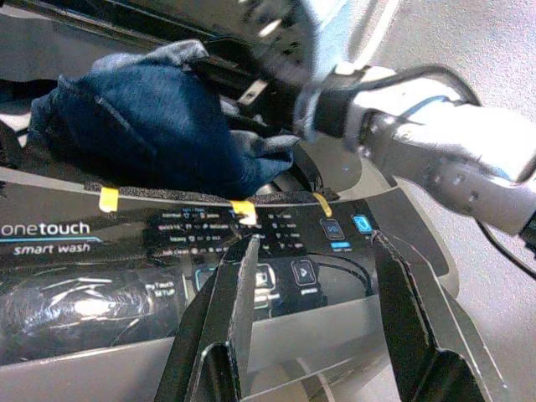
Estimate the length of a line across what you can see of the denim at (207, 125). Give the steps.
Actual span ~ 19.8 cm
Endpoints: (78, 78), (292, 157)
Span in pixels = sqrt((292 - 78)**2 + (157 - 78)**2) = 228 px
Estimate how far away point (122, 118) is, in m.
0.253
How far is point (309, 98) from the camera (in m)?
0.229
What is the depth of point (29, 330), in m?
0.129
